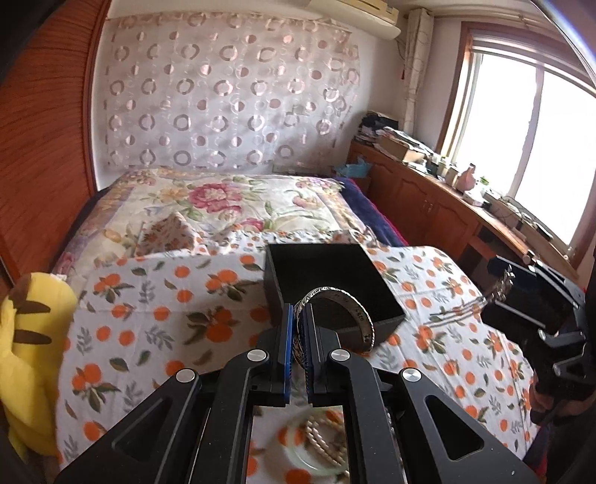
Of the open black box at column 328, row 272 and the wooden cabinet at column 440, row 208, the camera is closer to the open black box.
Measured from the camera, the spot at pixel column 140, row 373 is 0.16 meters away.
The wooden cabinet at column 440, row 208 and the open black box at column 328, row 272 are 1.35 meters apart.
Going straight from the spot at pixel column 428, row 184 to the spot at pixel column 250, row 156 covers 1.50 meters.
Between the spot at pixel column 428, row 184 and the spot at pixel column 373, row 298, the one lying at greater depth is the spot at pixel column 428, row 184.
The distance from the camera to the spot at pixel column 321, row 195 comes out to 1.25 meters.
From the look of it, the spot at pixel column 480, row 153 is 1.31 meters from the camera.
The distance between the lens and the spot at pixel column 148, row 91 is 1.20 meters.
